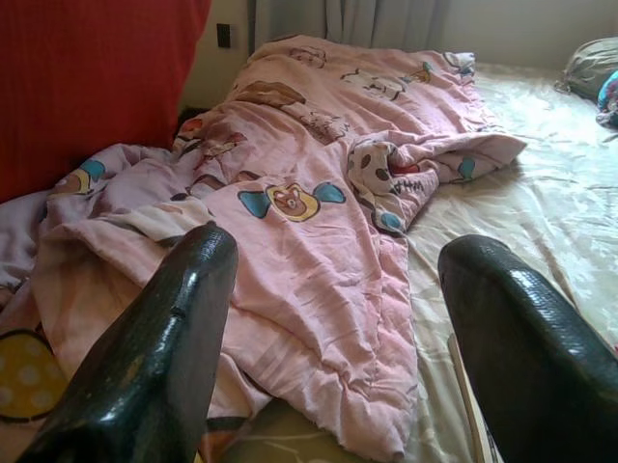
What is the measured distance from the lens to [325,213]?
52.3cm

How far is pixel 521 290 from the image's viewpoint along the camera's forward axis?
0.229 feet

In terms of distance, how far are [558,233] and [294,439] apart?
1.803ft

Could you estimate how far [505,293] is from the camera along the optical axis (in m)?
0.072

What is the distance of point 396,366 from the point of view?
0.387 m

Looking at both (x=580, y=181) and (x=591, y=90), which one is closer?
(x=580, y=181)

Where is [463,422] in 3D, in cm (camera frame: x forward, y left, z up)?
(37.0, -14.7, -18.6)

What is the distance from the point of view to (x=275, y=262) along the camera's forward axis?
41.9 cm

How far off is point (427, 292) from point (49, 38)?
49.4 cm

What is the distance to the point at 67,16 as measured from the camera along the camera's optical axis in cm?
37.5

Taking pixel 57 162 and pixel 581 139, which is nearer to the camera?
pixel 57 162

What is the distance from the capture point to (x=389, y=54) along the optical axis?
1265mm

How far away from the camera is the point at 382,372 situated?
377 mm

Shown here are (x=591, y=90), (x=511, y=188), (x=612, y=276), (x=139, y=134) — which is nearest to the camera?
(x=612, y=276)

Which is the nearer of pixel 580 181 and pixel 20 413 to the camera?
pixel 20 413

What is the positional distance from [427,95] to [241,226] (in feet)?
2.662

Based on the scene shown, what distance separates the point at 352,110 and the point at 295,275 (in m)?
0.601

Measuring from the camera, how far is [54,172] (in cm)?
49.1

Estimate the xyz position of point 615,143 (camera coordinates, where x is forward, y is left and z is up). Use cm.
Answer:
(96.5, -76.6, 21.7)

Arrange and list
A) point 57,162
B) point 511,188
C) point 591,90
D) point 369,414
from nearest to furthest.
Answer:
point 369,414 → point 57,162 → point 511,188 → point 591,90

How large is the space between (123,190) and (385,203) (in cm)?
35.3

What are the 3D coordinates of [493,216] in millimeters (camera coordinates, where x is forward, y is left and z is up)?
(657, -312, 23)

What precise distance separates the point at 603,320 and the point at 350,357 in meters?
0.357
